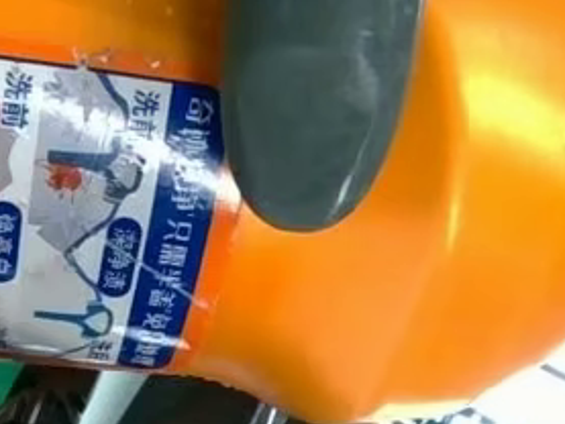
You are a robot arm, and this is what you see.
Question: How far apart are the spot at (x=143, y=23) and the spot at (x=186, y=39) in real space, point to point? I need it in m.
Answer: 0.007m

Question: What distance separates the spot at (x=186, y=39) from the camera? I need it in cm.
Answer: 12.7cm

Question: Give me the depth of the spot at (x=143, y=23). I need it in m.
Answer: 0.126m

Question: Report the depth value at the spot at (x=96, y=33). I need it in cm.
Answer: 12.4cm

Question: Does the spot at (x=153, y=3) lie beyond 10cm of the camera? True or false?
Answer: true

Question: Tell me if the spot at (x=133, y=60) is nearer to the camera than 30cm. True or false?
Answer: true

